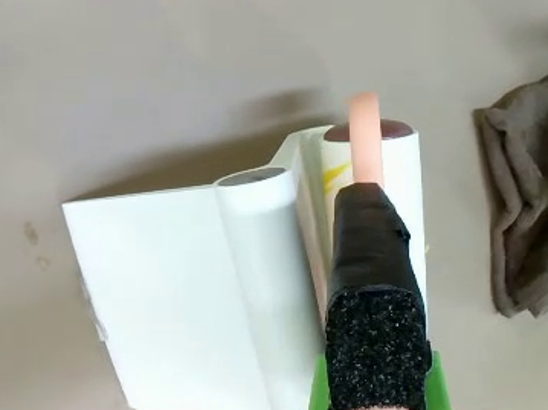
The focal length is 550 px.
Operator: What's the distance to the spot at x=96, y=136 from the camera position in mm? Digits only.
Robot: 234
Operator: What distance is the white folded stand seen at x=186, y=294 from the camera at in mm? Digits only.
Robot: 210
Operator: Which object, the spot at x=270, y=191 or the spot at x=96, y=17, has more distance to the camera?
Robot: spot at x=96, y=17
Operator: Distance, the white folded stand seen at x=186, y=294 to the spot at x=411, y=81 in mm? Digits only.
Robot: 182
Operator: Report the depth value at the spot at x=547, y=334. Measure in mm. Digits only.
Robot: 396
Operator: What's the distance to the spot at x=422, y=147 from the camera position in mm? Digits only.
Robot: 315
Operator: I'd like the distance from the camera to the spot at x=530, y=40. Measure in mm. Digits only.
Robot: 352
